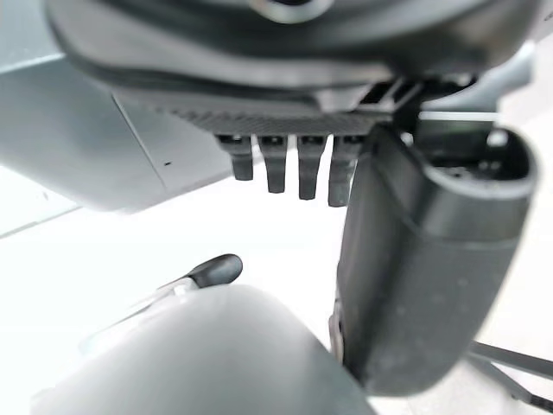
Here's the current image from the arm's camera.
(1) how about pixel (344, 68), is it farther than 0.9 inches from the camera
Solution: yes
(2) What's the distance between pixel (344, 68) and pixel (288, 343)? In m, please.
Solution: Looks like 0.079 metres.
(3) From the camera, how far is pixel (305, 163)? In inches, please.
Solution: It's 5.0 inches away.
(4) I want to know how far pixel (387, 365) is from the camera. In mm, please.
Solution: About 74 millimetres from the camera.
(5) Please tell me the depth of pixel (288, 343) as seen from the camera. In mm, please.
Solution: Looks like 85 millimetres.
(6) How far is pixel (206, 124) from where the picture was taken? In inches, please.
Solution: 2.9 inches, roughly.
